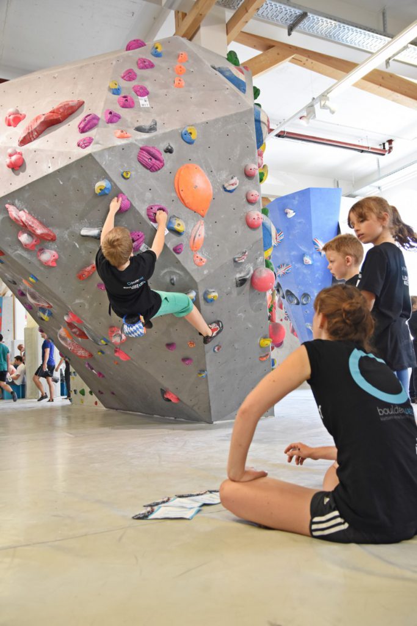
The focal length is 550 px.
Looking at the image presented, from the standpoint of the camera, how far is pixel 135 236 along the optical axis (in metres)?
3.77

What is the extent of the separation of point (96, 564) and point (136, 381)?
3675mm

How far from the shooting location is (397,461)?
1.42m

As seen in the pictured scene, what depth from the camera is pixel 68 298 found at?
4.26 meters

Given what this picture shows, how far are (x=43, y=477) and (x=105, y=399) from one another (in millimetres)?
3859

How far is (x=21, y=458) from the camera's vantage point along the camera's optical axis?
10.9 ft

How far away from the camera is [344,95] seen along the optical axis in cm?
797

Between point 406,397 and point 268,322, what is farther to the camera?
point 268,322

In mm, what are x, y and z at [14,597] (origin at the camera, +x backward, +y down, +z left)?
(-1270, 660, 451)

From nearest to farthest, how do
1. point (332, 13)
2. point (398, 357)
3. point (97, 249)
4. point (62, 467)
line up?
point (398, 357), point (62, 467), point (97, 249), point (332, 13)

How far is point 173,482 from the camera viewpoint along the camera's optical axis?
2.44m

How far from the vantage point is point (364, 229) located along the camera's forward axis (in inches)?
98.3

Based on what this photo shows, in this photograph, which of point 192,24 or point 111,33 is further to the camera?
point 111,33

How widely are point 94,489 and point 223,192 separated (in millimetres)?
2488

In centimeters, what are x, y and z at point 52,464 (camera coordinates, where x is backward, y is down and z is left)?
(-305, 85, 87)

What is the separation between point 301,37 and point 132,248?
3.25 metres

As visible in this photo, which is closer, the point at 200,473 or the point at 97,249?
the point at 200,473

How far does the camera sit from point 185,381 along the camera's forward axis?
458 centimetres

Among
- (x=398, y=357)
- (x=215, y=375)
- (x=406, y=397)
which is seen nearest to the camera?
(x=406, y=397)

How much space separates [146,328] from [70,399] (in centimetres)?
425

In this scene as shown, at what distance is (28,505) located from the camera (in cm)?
216

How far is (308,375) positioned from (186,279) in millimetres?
2629

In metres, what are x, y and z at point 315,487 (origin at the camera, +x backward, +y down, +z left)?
(-2.22, 0.71, -0.43)
